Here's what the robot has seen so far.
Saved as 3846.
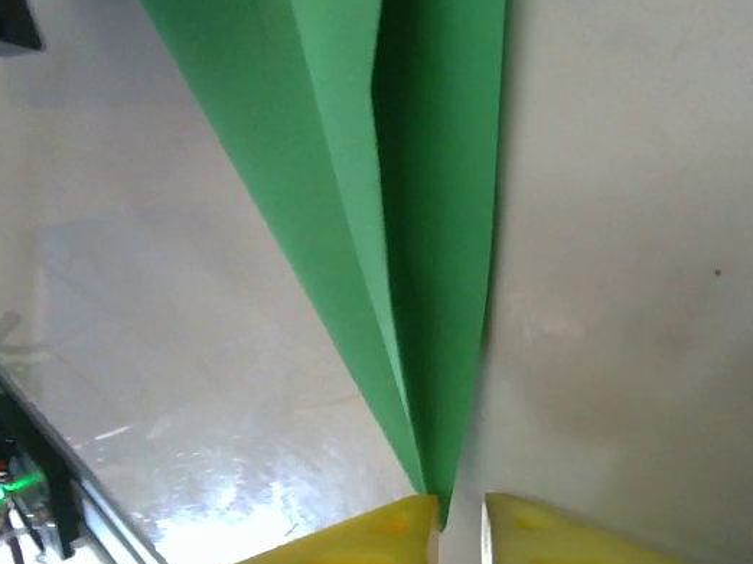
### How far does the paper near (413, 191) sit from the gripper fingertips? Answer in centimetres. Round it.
5 centimetres.

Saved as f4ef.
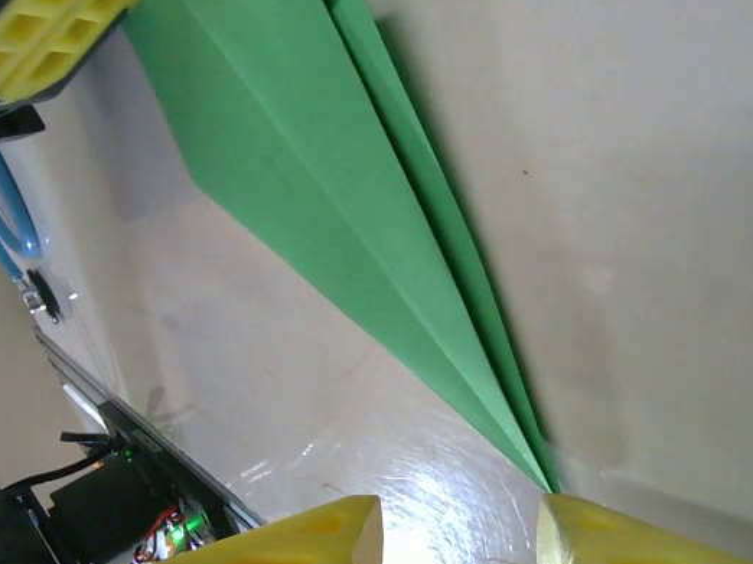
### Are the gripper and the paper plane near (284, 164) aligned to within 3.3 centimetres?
No.

